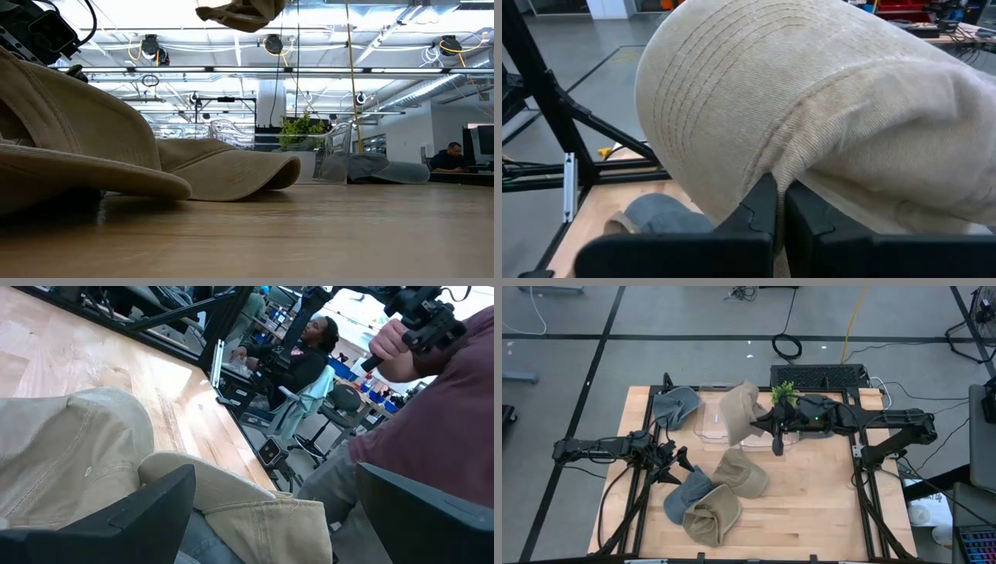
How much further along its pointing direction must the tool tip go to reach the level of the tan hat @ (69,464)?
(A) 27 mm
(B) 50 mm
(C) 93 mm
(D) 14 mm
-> C
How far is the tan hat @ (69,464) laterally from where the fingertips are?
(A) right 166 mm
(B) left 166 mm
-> B
